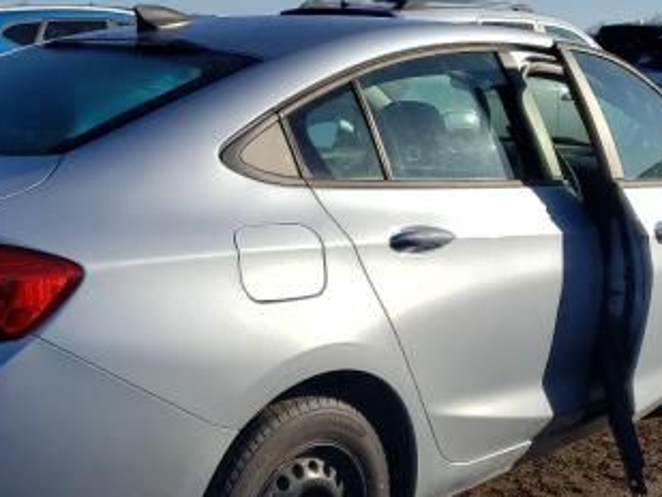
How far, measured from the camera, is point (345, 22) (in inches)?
127

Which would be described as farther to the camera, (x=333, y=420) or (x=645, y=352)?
(x=645, y=352)

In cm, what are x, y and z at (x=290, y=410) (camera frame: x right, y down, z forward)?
(-9, 38, 252)

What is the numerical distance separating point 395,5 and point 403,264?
251 cm

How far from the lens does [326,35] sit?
307cm

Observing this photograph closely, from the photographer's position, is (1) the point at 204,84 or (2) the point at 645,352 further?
(2) the point at 645,352

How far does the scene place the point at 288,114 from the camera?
2.75 metres

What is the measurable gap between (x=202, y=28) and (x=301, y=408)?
1.32 meters

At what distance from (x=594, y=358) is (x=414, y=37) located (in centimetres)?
117

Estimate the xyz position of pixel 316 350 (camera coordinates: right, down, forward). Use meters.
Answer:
(-0.04, 0.23, 2.51)

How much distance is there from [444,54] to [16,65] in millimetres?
1274

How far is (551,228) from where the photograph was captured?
329cm

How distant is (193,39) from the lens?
10.4 ft

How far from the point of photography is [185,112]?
262 centimetres

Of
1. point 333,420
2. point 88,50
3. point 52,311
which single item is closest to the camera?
point 52,311

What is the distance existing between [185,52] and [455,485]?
144 centimetres

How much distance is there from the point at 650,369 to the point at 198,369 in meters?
2.00

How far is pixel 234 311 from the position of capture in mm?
2368

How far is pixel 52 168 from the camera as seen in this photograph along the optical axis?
238 centimetres

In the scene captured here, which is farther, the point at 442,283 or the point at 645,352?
the point at 645,352

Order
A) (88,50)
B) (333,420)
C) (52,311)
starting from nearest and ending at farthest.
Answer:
(52,311)
(333,420)
(88,50)

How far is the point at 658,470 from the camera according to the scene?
4.09 m

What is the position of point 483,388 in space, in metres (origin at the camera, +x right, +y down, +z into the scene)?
(0.43, 0.40, 3.09)
